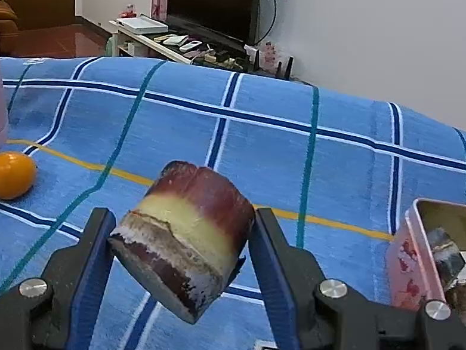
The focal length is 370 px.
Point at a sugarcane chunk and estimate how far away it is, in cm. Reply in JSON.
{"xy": [185, 243], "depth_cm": 9.2}
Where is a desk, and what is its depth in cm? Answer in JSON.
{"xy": [355, 154], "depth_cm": 28.0}
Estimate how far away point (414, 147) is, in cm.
27.3
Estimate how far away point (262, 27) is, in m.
1.776
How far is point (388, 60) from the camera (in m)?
1.221
